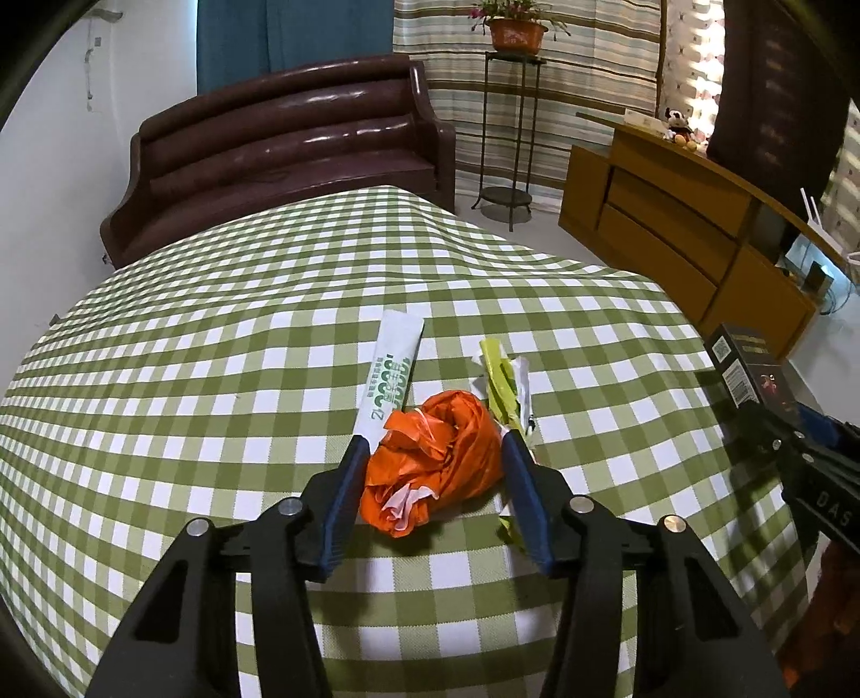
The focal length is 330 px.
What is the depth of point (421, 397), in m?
0.166
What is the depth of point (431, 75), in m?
1.465
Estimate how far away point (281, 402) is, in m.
0.161
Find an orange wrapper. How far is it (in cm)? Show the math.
Location: (437, 456)
Edge pixels: (395, 411), (448, 505)
Size in the image = √((448 - 395)² + (505 - 411)²) = 108 px
Real size ≈ 3.8 cm
Distance = focal length · real size / size in the image = 330 · 3.8 / 108 = 11.6 cm
